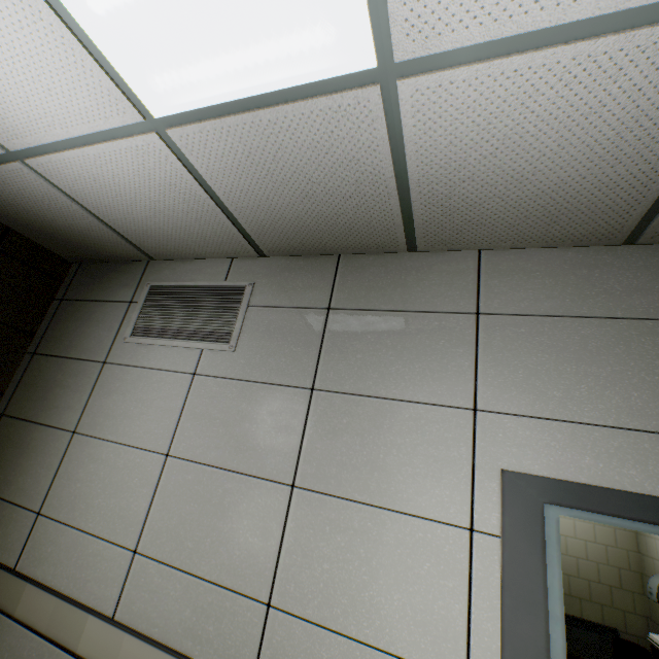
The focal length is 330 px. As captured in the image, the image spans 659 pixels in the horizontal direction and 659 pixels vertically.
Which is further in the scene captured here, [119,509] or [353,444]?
[119,509]

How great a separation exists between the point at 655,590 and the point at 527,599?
4768 millimetres

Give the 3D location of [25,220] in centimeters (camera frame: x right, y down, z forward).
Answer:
(-221, -79, 239)

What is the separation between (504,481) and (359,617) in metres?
0.81

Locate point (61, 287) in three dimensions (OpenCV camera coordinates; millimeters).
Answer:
(-2358, -367, 2896)

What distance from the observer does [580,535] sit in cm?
496

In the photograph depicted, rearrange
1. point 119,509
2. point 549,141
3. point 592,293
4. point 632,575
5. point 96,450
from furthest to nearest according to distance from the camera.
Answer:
point 632,575 → point 96,450 → point 119,509 → point 592,293 → point 549,141

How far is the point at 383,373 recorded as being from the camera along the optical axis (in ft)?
5.62

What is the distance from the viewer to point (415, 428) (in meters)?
1.56

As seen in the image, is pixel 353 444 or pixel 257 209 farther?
pixel 257 209

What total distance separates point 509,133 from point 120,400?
8.35 ft

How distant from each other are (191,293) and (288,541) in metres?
1.68

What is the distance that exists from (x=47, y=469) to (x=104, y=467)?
0.48 m

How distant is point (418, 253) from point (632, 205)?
3.04ft

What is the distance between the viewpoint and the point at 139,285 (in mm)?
2582

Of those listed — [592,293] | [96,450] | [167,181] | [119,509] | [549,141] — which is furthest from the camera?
[96,450]

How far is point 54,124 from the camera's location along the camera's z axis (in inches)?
59.4

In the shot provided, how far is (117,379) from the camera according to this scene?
2.27 metres

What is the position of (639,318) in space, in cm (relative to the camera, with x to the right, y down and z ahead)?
(137, -5, 146)

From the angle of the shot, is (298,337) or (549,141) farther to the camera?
(298,337)

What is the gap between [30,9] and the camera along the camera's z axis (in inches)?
42.6

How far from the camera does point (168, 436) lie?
6.45 ft

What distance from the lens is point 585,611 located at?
4.64 meters
